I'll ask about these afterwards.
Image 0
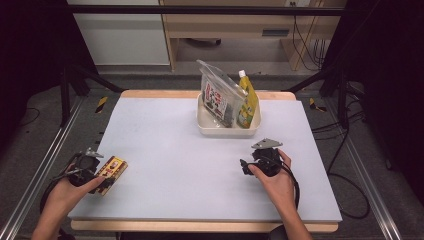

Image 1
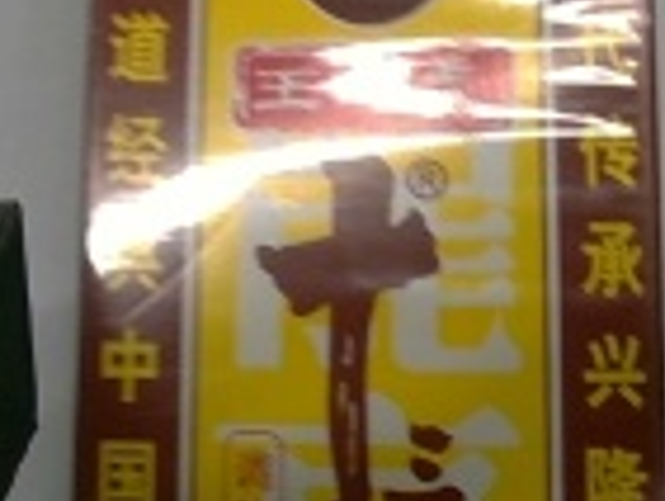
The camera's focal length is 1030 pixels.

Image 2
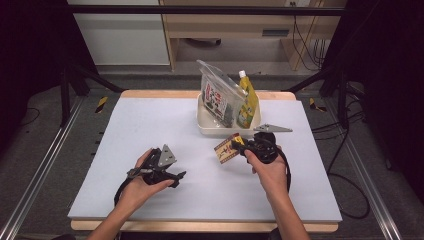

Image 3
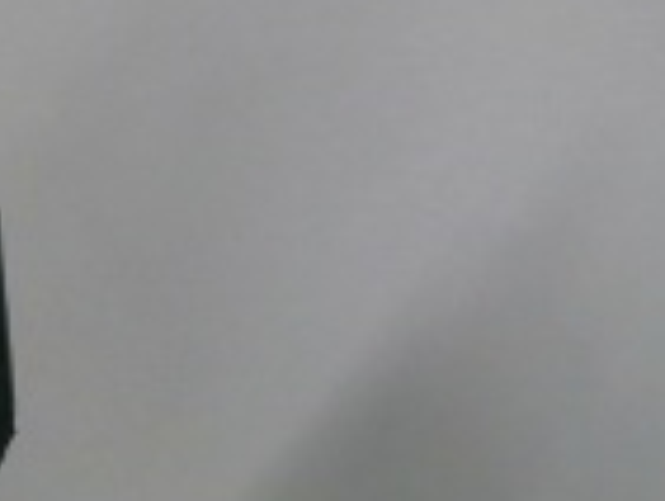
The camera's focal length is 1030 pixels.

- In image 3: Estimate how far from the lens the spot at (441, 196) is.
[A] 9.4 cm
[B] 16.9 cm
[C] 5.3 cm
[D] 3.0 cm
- B
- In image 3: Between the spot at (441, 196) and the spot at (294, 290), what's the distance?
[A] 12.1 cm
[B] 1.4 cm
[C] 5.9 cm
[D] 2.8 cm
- D
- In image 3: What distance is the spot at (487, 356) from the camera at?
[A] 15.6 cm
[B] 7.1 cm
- A
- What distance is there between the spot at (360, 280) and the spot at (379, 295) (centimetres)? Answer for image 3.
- 0.4 cm
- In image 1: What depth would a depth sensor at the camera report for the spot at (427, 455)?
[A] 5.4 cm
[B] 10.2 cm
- B
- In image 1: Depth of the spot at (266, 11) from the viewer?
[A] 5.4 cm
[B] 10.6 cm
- B
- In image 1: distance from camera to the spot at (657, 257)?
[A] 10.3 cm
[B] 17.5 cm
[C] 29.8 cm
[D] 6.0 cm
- A
